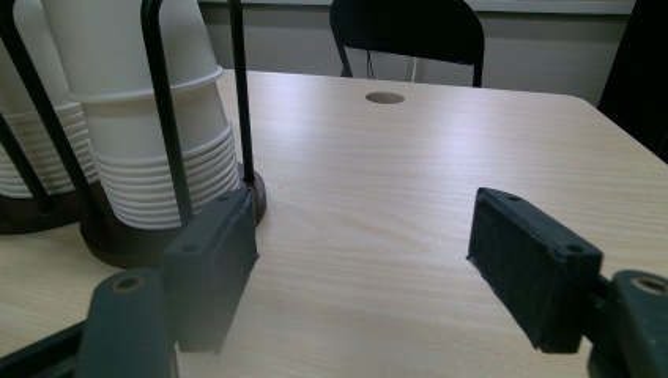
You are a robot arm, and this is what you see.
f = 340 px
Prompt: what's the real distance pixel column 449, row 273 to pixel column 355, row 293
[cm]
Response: 5.3

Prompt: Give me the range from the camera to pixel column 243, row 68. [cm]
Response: 20.0

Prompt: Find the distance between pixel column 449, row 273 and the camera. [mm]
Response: 181

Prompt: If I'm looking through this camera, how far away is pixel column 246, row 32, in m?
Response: 1.585

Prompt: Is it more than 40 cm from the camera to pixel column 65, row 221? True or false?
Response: False

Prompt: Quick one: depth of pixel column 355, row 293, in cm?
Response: 16.9

